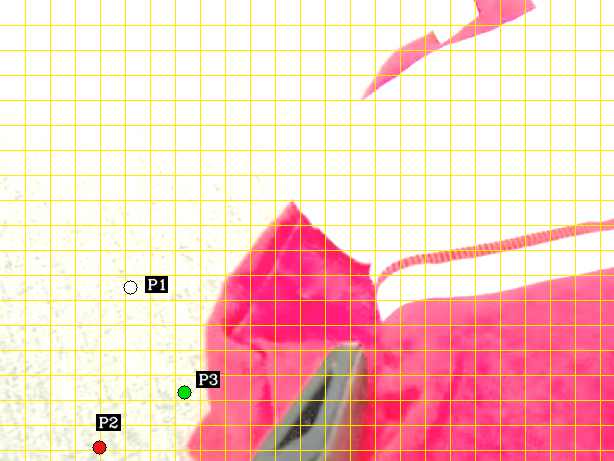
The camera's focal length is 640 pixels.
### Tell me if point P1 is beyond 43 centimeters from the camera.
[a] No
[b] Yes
[a] No

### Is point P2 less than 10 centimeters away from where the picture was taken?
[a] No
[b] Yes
[a] No

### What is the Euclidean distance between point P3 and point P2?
2.0 centimeters

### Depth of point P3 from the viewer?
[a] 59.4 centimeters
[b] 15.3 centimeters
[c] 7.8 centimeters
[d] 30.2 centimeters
[b] 15.3 centimeters

